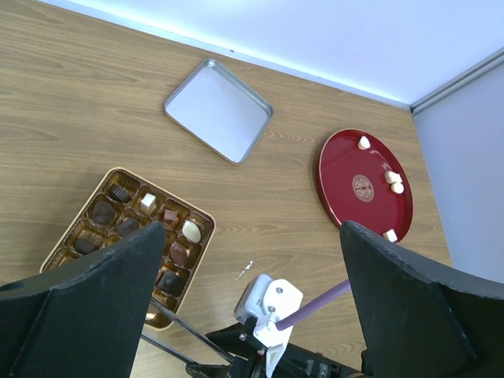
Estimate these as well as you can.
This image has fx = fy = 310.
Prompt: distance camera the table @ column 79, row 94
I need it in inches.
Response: 20.3

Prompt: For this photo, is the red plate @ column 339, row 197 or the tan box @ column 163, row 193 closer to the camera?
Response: tan box

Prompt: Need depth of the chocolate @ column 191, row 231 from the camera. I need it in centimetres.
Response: 49.9

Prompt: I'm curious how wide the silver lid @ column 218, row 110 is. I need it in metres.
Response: 0.189

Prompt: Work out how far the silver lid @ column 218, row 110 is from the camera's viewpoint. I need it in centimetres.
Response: 63.7

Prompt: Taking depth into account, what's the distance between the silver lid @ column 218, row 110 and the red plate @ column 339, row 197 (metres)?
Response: 0.331

